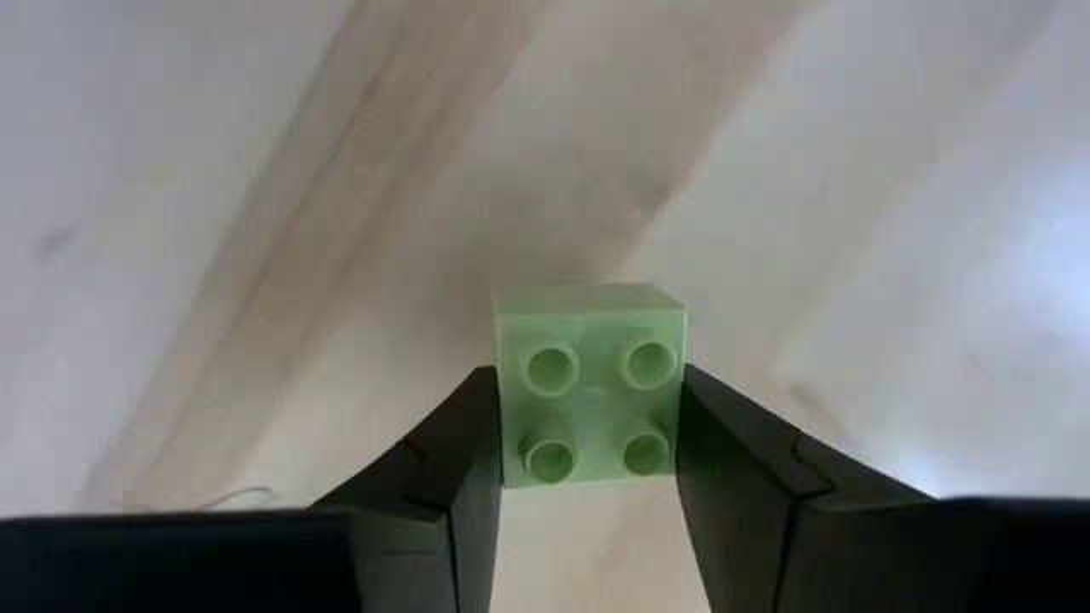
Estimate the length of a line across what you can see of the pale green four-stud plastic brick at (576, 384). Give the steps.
True size ≈ 3.1 cm
Edge pixels: (499, 388), (681, 379)
Size in the image = √((681 − 499)² + (388 − 379)²) = 182 px
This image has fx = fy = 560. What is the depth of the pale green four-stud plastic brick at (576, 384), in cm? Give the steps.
Depth = focal length × true size ÷ size in the image = 560 × 3.1 ÷ 182 = 9.5 cm
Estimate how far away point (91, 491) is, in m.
0.12
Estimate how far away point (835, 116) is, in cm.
12.2
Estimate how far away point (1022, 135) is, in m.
0.13
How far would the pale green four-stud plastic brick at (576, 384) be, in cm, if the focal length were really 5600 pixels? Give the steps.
Depth = focal length × true size ÷ size in the image = 5600 × 3.1 ÷ 182 = 95.4 cm
